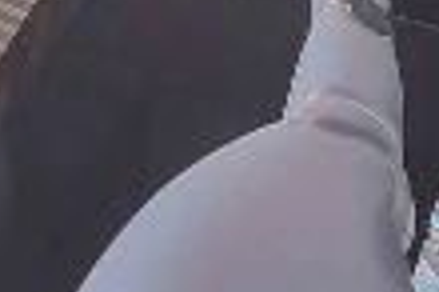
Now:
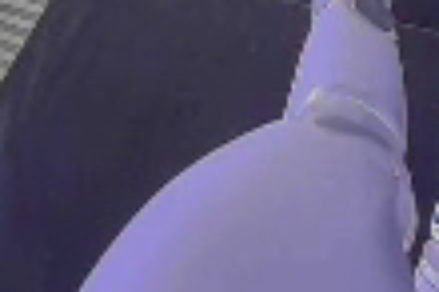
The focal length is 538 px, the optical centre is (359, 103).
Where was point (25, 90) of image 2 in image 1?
[26, 64]
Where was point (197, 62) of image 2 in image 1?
[199, 45]
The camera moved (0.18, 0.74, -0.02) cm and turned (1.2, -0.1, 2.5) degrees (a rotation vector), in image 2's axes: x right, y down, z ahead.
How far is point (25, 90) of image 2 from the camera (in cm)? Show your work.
Same point in image 1: (26, 64)
Lens distortion: too large to triangulate
Depth ≈ 98.1 cm
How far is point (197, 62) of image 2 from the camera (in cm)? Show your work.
Same point in image 1: (199, 45)
Lens distortion: too large to triangulate
Depth ≈ 88.6 cm
